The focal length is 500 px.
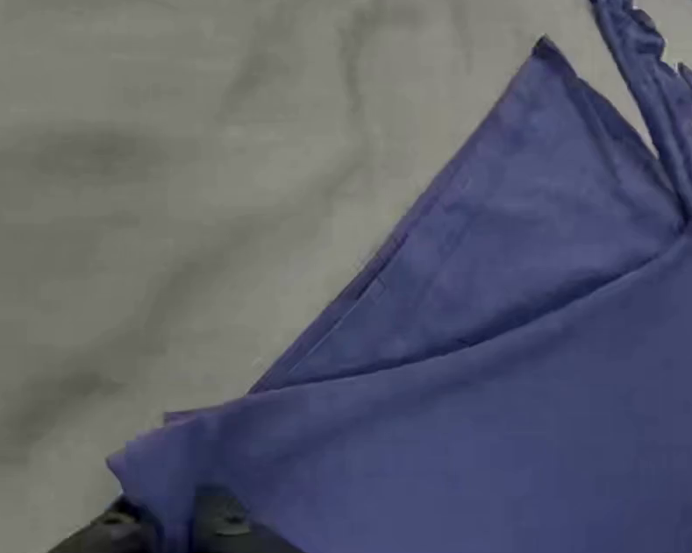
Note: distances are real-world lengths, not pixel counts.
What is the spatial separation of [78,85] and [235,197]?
2.84 inches

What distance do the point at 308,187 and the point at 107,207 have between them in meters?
0.074

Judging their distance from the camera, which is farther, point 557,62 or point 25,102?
point 557,62

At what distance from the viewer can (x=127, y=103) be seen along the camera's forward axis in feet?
0.522

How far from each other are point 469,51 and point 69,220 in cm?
23.5

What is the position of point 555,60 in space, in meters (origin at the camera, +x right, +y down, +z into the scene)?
(0.157, -0.144, 0.323)

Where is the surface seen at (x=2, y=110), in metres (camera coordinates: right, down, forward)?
(-0.114, -0.060, 0.136)

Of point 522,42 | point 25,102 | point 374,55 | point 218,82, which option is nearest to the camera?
point 25,102

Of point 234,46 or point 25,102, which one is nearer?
point 25,102

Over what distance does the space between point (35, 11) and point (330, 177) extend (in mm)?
141

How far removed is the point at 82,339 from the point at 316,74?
14.5 centimetres

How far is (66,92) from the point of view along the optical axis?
150 mm

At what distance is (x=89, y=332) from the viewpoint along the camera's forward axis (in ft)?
0.465

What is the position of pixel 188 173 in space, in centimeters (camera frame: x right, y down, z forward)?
(-5.2, -3.5, 16.0)

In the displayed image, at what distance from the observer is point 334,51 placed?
218 mm

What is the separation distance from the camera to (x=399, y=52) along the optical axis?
0.785 feet

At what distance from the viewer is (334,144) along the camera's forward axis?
0.193 metres

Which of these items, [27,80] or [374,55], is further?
[374,55]

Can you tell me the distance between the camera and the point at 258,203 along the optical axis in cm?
17.4

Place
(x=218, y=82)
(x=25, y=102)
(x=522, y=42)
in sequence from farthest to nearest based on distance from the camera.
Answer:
(x=522, y=42) → (x=218, y=82) → (x=25, y=102)

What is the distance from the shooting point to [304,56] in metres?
0.208

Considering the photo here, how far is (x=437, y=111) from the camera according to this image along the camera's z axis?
232mm

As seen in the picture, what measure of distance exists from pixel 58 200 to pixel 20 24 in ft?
0.278
